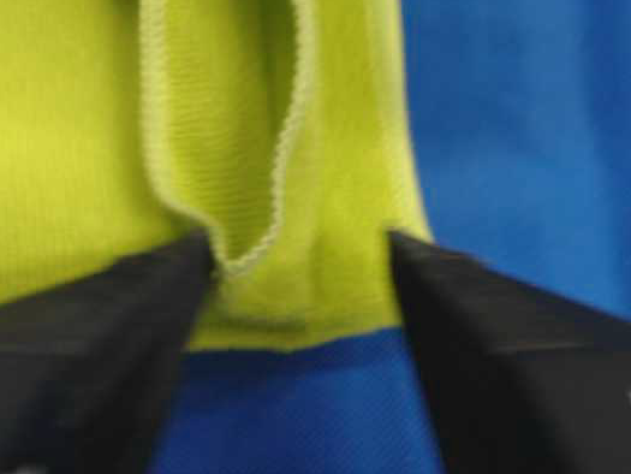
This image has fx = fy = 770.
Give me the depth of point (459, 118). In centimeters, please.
I'd estimate 19.3 cm.
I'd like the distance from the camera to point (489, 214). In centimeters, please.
Maybe 18.8 cm.
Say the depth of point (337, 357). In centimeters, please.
Approximately 17.9 cm.
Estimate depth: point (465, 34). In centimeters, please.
The camera is 19.8 cm from point (465, 34).
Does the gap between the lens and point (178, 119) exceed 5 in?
yep
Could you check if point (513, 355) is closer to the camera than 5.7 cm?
nope
